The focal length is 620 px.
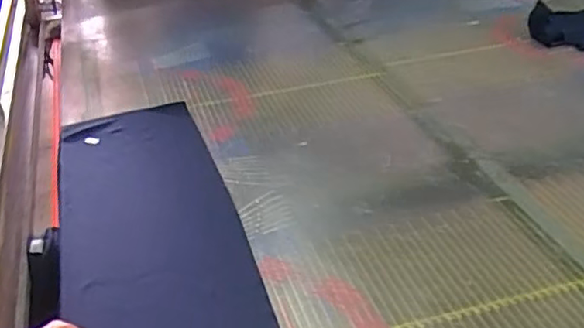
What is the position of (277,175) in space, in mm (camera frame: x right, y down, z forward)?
(-20, 15, 817)

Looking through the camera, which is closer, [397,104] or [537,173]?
[537,173]

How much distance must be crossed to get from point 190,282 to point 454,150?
0.416m

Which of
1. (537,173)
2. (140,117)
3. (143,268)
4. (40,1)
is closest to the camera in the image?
(143,268)

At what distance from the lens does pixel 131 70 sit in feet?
3.606

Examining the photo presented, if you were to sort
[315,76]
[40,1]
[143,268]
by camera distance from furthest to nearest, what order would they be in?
[40,1] > [315,76] > [143,268]

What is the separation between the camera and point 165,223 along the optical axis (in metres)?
0.763

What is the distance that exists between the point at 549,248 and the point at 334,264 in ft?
0.769

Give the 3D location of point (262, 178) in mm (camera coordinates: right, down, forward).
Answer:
(-40, 18, 813)

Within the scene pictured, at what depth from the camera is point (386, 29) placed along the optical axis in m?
1.246

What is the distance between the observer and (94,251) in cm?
71.4

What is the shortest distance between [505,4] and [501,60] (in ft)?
0.856

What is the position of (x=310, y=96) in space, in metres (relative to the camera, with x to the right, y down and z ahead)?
(0.029, -0.114, 1.026)

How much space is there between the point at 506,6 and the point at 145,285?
1007 millimetres

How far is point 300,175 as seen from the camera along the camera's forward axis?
32.24 inches

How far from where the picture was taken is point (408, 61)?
111.2 centimetres

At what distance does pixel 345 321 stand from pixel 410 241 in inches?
5.31

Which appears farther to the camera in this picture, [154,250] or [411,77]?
[411,77]

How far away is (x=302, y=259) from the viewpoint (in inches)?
27.08

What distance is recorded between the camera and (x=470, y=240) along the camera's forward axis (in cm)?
70.9

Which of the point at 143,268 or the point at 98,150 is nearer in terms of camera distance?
the point at 143,268

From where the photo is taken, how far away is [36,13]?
129.5 cm

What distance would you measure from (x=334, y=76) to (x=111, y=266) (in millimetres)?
532
